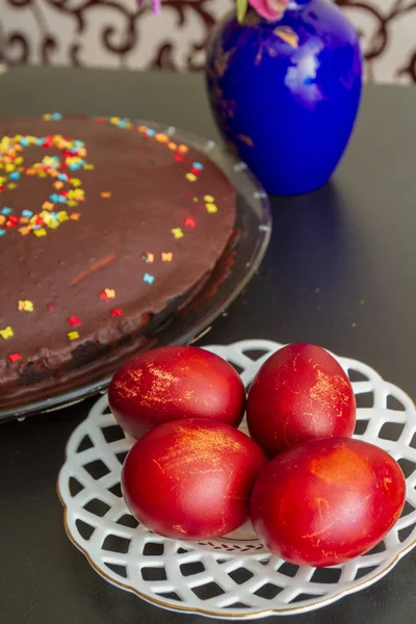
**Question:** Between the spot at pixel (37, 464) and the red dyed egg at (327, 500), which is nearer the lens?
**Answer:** I'd say the red dyed egg at (327, 500).

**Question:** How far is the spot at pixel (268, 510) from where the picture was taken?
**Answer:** The camera is 38.7 cm from the spot at pixel (268, 510).

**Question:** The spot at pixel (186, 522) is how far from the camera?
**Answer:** I'd say 39.6 cm.

